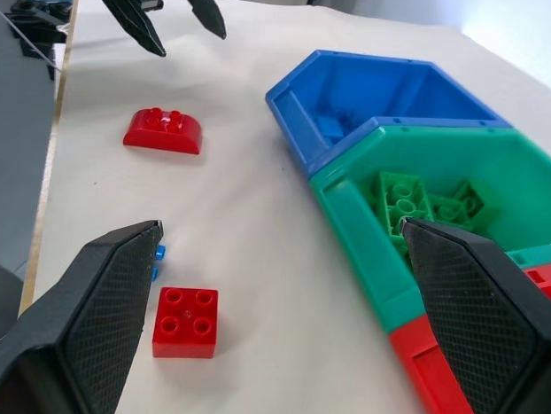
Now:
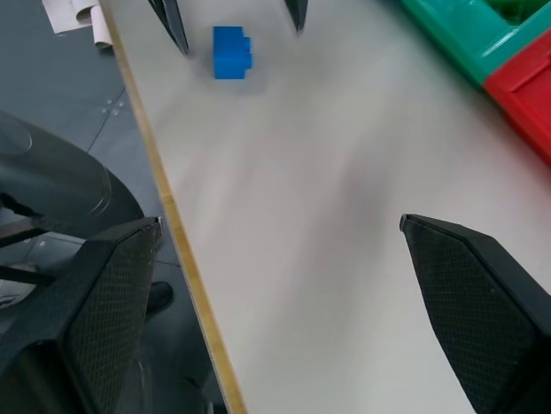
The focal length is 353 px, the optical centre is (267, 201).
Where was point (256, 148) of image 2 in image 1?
[135, 372]
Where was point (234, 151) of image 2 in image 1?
hidden
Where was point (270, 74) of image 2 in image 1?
[183, 276]
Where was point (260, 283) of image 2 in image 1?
out of view
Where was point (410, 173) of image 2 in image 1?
out of view
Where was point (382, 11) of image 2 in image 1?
[317, 219]
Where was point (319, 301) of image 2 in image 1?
out of view
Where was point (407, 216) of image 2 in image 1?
on the gripper
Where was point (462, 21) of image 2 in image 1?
[377, 264]
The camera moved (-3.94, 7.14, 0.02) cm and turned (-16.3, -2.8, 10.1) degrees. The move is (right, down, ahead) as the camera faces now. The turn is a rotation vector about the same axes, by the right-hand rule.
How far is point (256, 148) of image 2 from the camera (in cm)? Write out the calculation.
Same point in image 1: (135, 372)
Lens distortion: small
Corrected for the turn = (135, 372) rotated by (16.3, 2.8, -10.1) degrees = (186, 276)
Parallax in y = 276 - 148 = 128 px
Pixels from centre = 276 - 201 = 75 px
Depth = (focal length * move down - pixels from centre * move ahead) / parallax = (353 * 7.14 - 75 * 0.02) / 128 = (2520.42 - 1.5) / 128 = 2518.92 / 128 = 19.7 cm
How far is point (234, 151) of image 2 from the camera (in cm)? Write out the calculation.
Same point in image 1: hidden, so can't triangulate
Estimated depth ≈ 19.2 cm
